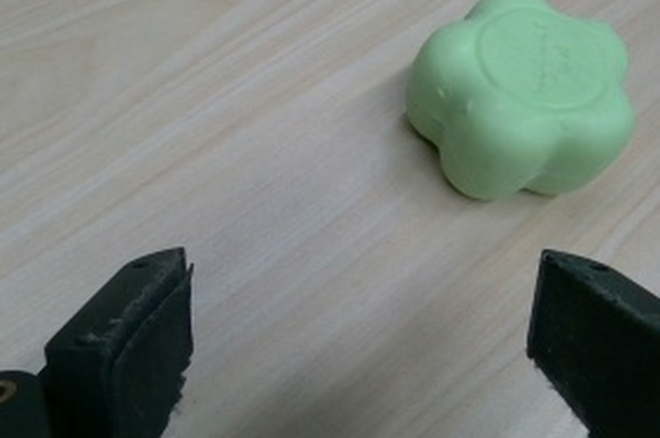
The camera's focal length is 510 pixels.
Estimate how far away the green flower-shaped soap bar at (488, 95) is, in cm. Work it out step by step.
True span ≈ 6.0 cm
Edges: (407, 104), (620, 83)
Span in the image = √((620 - 407)² + (104 - 83)²) = 214 px
Depth = focal length × true span / span in the image = 510 × 6.0 / 214 = 14.3 cm
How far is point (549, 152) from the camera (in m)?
0.138
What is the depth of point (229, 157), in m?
0.166
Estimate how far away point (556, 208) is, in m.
0.167
